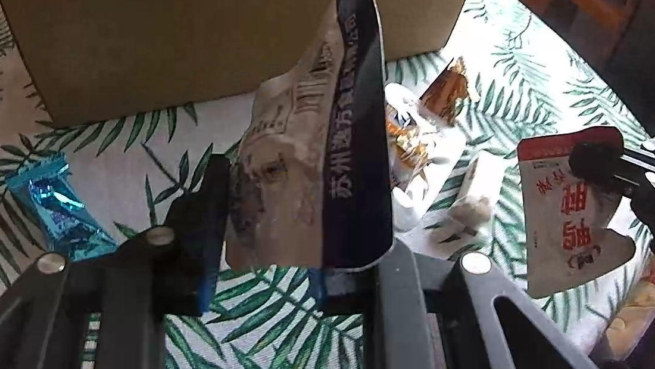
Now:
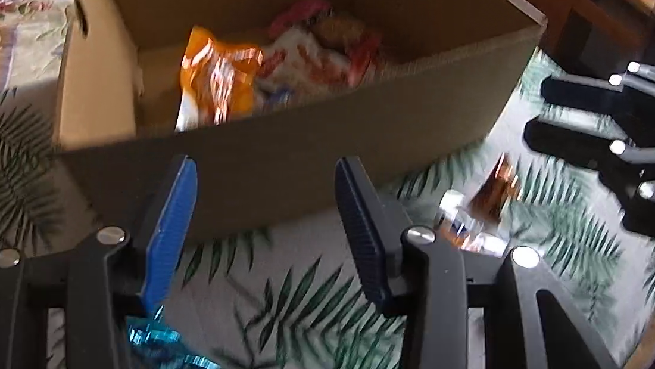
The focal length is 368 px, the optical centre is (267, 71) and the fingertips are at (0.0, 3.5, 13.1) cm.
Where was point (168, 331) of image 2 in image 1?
[72, 198]
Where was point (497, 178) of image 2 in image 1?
[449, 71]
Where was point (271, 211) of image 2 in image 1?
[199, 83]
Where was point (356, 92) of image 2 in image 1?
out of view
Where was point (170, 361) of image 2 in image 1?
[66, 220]
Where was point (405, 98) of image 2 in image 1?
out of view
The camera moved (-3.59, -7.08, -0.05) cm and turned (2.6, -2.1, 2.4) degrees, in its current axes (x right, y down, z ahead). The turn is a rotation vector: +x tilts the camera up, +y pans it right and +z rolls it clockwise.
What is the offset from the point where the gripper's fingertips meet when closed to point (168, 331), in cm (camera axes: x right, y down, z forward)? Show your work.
Same point in image 1: (72, 198)
Lens distortion: too large to triangulate
Depth by eye ~ 16.5 cm
Right of the camera ~ -5.7 cm
Down from the camera ~ 14.8 cm
Offset = (right, down, depth) - fingertips = (-5.7, 14.8, 16.5) - (0.0, 3.5, 13.1) = (-5.7, 11.3, 3.4) cm
Between the fingers? no
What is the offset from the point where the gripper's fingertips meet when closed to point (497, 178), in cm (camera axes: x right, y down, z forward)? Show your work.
Same point in image 1: (449, 71)
Lens distortion: too large to triangulate
Depth by eye ~ 21.8 cm
Right of the camera ~ 16.6 cm
Down from the camera ~ 7.7 cm
Offset = (right, down, depth) - fingertips = (16.6, 7.7, 21.8) - (0.0, 3.5, 13.1) = (16.6, 4.2, 8.7) cm
Between the fingers? no
